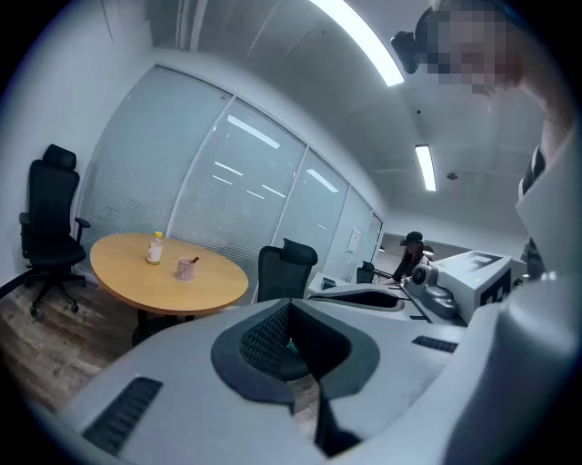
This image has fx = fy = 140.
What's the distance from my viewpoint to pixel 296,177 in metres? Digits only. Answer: 1.74
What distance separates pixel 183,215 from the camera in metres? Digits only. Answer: 1.14
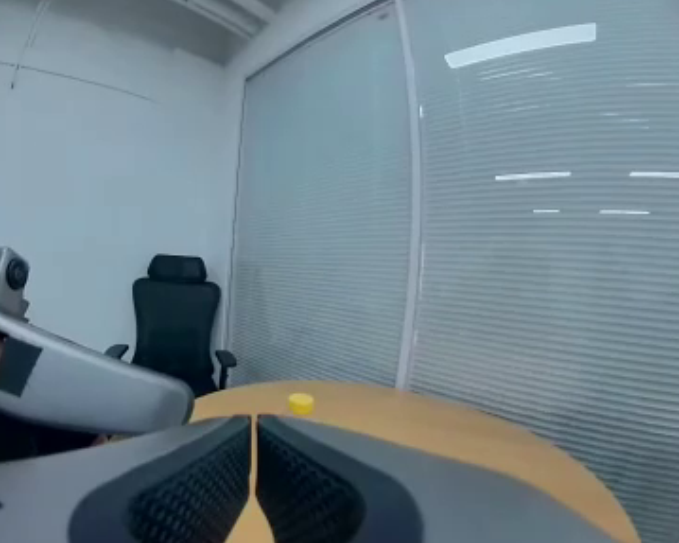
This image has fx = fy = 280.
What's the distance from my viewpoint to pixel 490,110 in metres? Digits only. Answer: 0.92
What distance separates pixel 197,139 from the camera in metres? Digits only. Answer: 1.71
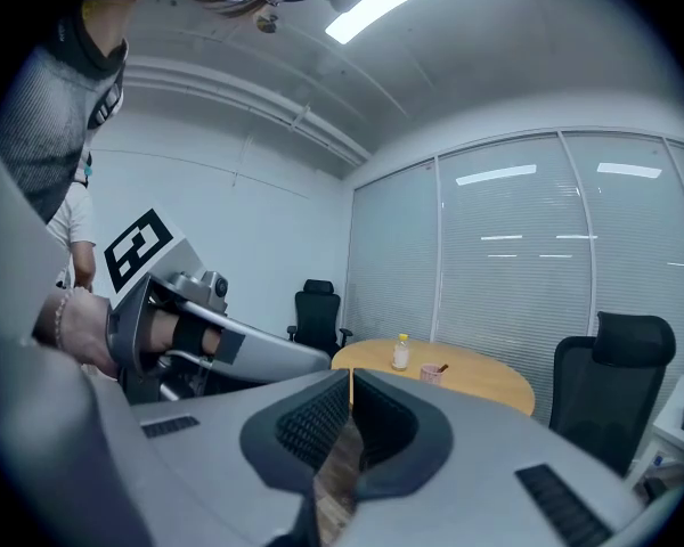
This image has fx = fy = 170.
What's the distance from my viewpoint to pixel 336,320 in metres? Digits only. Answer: 2.12
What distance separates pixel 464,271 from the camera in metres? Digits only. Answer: 1.14
